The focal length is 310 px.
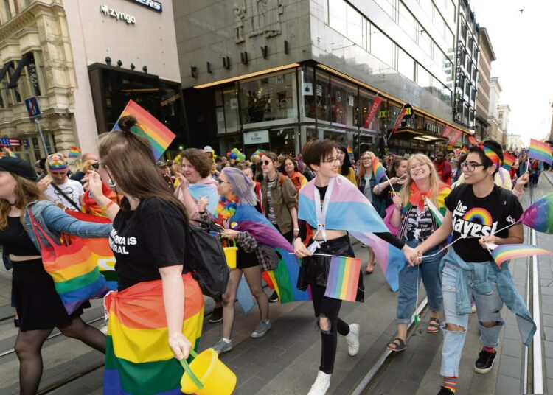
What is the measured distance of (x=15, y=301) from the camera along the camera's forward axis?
8.07 ft

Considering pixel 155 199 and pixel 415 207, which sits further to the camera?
pixel 415 207

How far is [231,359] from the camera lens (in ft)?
10.7

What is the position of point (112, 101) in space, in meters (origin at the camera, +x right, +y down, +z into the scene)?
(-8.83, -5.18, 16.81)

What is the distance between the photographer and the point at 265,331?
3729mm

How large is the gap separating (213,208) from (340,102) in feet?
58.4

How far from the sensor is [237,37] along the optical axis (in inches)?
719

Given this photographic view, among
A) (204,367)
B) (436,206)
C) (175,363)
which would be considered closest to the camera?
(204,367)

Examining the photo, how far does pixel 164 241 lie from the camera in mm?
1535

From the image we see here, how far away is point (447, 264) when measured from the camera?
2.73 meters

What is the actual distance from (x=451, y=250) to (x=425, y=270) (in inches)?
21.7

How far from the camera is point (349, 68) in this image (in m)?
18.8

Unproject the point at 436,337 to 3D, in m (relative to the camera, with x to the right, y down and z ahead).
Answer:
(1.79, 1.56, 3.48)

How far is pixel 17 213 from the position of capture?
2434mm

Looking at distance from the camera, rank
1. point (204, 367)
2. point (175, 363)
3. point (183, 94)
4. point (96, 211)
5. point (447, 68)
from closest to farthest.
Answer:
point (204, 367)
point (175, 363)
point (96, 211)
point (183, 94)
point (447, 68)

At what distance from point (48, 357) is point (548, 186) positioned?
24.0 meters

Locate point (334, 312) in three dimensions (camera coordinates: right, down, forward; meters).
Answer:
(0.48, 0.96, 2.61)

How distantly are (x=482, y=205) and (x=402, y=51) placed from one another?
27.9 metres

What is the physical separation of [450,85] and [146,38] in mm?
38708

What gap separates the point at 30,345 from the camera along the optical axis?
241 cm

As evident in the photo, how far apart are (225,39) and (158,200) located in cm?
1992

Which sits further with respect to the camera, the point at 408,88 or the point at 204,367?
the point at 408,88

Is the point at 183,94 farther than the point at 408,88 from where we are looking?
No
